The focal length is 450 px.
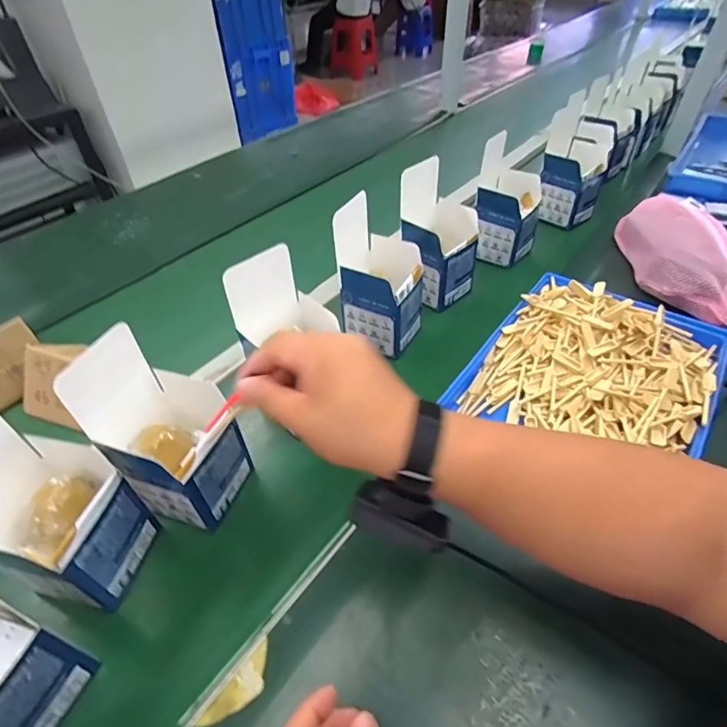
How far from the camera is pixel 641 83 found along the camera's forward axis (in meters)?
1.05

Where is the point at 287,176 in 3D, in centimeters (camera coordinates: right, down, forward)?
(-18.9, -46.2, 111.1)

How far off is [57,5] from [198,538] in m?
1.99

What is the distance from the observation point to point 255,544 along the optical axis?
48.2cm

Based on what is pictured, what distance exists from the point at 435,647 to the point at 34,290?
0.85 m

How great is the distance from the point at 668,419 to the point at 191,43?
7.612ft

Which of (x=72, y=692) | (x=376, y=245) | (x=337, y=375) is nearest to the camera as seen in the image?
(x=337, y=375)

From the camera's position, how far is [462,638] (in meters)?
0.36

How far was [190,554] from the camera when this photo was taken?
454 mm

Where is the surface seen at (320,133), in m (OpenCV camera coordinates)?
(-0.118, -0.641, 1.250)

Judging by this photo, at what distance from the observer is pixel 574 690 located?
1.085 feet

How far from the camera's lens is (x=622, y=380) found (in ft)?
1.62

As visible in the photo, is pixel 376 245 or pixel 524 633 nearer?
pixel 524 633

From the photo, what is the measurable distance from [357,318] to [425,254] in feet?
0.45

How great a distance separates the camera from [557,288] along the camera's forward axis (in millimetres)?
599

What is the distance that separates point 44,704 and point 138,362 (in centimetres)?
25.9

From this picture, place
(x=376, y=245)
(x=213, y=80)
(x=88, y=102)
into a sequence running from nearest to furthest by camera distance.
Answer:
1. (x=376, y=245)
2. (x=88, y=102)
3. (x=213, y=80)

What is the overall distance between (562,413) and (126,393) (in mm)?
430

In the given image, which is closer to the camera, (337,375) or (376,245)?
(337,375)

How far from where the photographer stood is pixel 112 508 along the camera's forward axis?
36.8 cm

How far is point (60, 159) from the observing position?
70.12 inches

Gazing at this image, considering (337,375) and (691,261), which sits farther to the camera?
(691,261)

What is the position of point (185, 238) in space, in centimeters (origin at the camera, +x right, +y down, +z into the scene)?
(-34.5, -24.4, 87.4)
